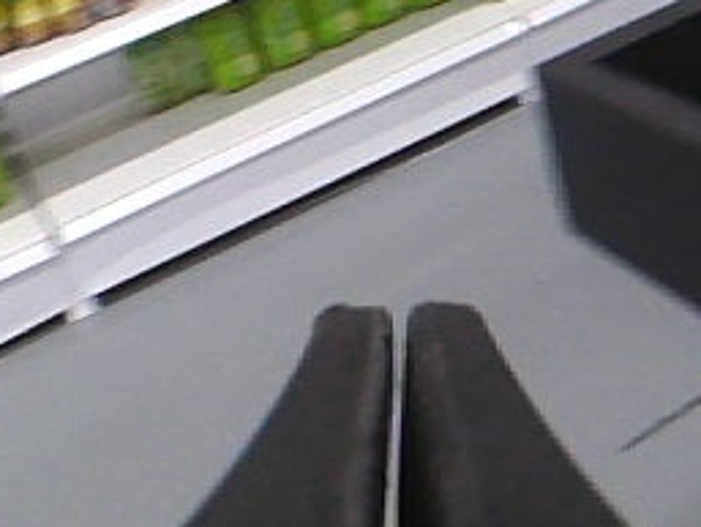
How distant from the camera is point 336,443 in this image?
0.306 feet

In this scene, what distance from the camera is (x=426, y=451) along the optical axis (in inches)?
3.83

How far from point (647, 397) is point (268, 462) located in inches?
64.26

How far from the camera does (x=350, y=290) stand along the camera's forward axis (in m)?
2.111

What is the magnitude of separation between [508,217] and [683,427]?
24.63 inches

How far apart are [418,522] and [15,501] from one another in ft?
6.207

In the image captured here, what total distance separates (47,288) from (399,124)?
2.188ft

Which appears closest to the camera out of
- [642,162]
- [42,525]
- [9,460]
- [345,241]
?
[642,162]

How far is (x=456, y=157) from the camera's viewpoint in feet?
7.830

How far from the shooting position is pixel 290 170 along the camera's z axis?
7.762ft

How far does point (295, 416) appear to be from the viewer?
9.7cm

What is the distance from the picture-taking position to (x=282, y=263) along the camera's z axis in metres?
2.255

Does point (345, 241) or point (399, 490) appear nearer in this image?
point (399, 490)

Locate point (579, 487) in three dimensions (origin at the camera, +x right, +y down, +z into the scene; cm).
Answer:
(1.5, 1.4, 9.0)

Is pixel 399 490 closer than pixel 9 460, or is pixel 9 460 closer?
pixel 399 490

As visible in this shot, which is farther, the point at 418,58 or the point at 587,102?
the point at 418,58

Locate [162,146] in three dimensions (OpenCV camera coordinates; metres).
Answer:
(-0.339, -0.208, 2.420)

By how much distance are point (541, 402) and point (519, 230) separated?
1.422ft

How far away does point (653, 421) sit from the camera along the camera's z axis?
1.633 meters

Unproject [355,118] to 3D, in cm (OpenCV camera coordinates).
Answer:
(0.7, -25.3, 237.9)

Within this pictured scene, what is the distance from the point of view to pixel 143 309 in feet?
7.432

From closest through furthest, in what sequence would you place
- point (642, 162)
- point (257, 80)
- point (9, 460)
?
point (642, 162) < point (9, 460) < point (257, 80)

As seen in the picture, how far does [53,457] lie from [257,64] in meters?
0.873
